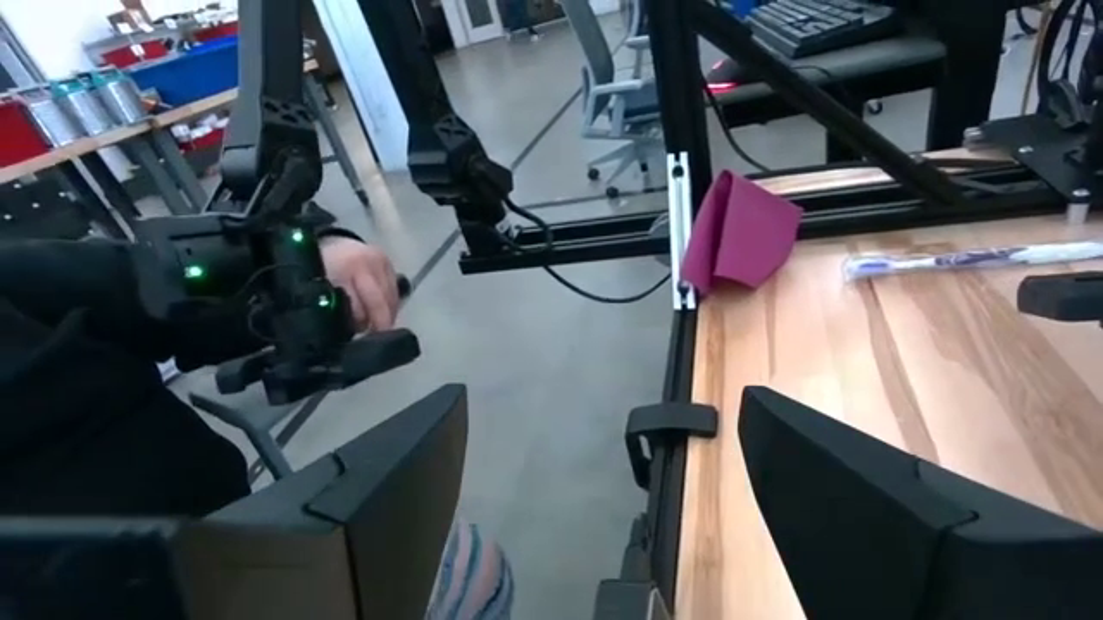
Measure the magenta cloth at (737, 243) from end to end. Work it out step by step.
Real span ≈ 9.9 cm
Edges: (714, 290), (764, 190)
Span in pixels = √((764 − 714)² + (290 − 190)²) = 112 px
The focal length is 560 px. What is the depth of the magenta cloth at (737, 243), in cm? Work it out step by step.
Distance from the camera = focal length × real span / span in pixels = 560 × 9.9 / 112 = 49.5 cm
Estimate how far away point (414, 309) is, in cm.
249.5
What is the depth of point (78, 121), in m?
2.674
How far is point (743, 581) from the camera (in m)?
0.288
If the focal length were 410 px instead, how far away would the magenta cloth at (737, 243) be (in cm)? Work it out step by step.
Distance from the camera = focal length × real span / span in pixels = 410 × 9.9 / 112 = 36.2 cm
